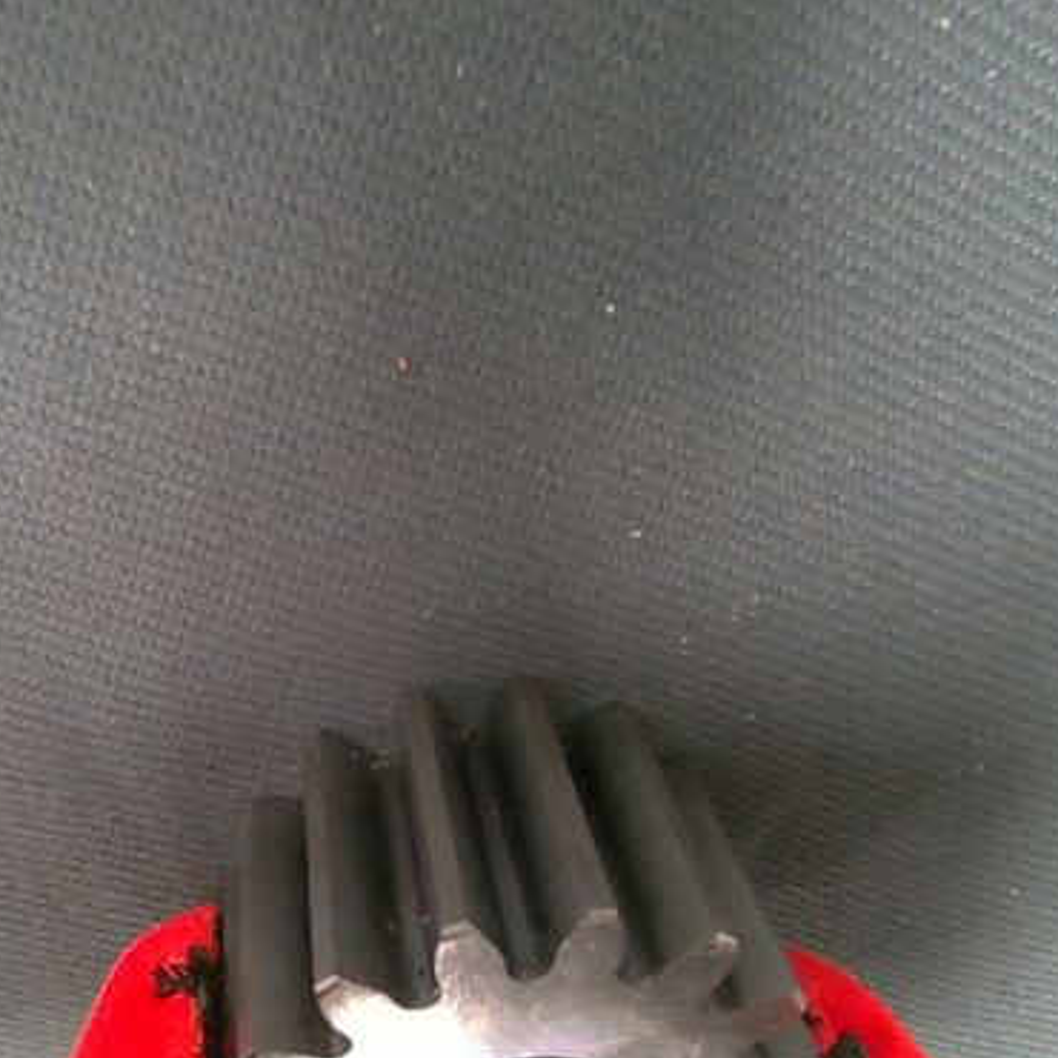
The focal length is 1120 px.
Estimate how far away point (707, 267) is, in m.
0.069
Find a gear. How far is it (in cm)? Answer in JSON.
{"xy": [516, 990], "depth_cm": 7.0}
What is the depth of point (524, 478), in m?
0.076
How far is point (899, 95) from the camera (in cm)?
6.4
